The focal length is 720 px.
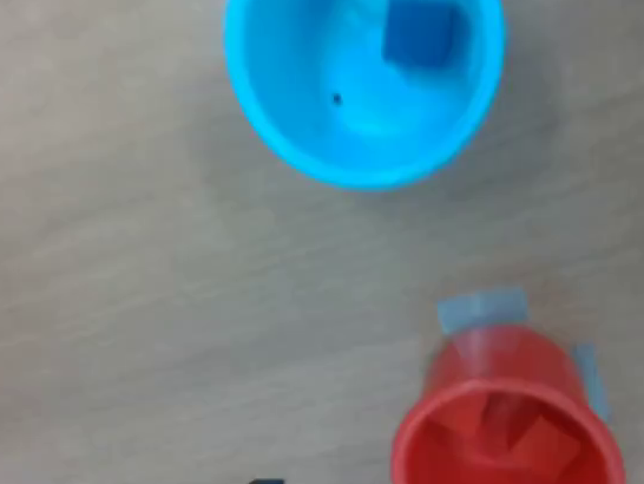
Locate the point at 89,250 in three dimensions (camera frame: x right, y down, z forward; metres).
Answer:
(-0.127, 0.005, 0.399)

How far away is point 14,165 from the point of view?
15.44 inches

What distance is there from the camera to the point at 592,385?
357mm

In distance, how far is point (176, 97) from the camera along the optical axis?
0.358m

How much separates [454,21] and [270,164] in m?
0.115

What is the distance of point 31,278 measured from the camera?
414 mm

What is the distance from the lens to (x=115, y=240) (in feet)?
1.290

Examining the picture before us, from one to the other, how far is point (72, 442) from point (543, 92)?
13.29 inches

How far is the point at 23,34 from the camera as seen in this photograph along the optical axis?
1.200 ft

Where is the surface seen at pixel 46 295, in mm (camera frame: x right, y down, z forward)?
(-156, 30, 415)

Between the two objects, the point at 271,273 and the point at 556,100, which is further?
the point at 271,273

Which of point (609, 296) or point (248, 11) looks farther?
point (609, 296)

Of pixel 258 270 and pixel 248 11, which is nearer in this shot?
pixel 248 11

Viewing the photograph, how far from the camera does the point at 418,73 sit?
0.321 meters

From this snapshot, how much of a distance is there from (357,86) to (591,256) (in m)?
0.135

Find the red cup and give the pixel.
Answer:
(506, 457)

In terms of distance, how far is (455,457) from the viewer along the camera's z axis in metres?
0.372

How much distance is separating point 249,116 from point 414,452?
6.58 inches
